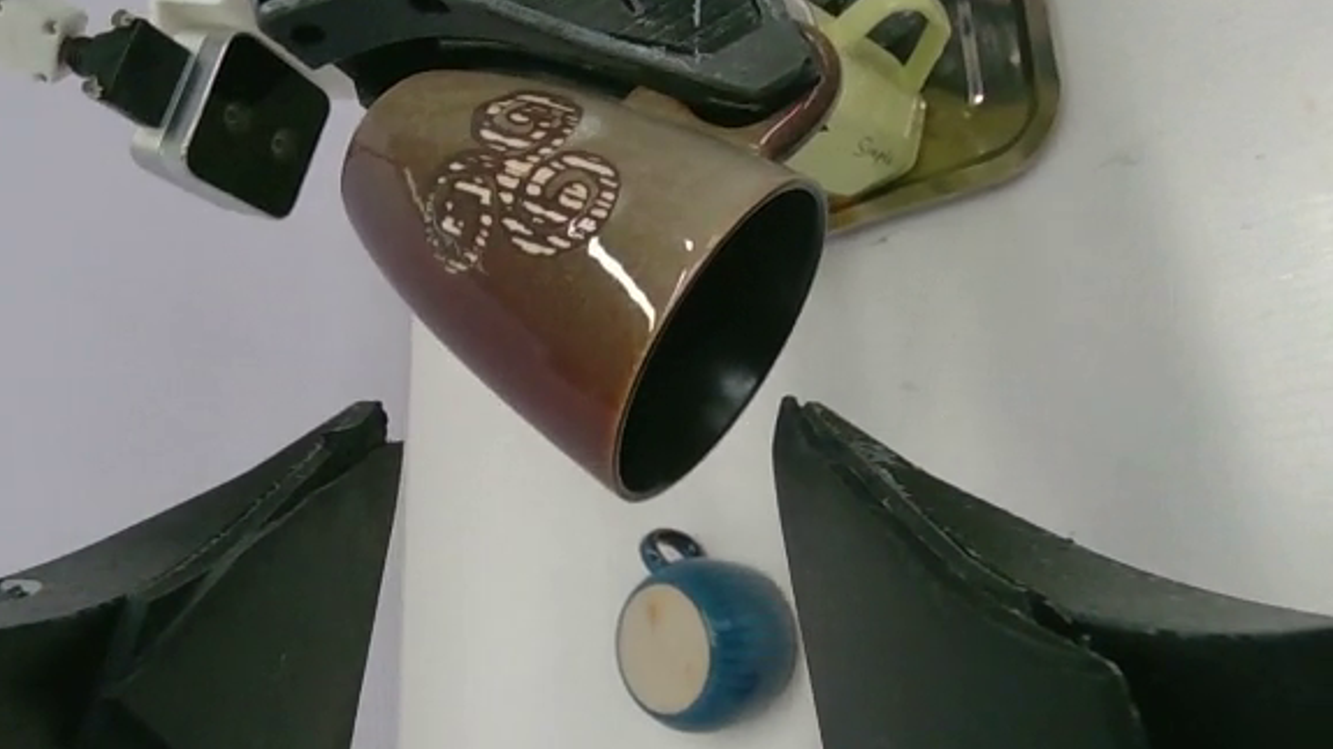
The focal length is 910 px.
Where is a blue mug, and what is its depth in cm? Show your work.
Pixel: (708, 629)
Edges: (624, 604), (786, 685)
Apparent size = √((786 - 624)² + (685 - 604)²) = 181 px
Physical size ≈ 8.9 cm
Distance = focal length · physical size / apparent size = 910 · 8.9 / 181 = 44.7 cm
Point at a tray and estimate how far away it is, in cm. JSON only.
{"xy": [995, 82], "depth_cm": 43.1}
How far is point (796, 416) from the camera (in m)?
0.14
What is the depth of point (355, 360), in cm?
76.5
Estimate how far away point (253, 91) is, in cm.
24.5
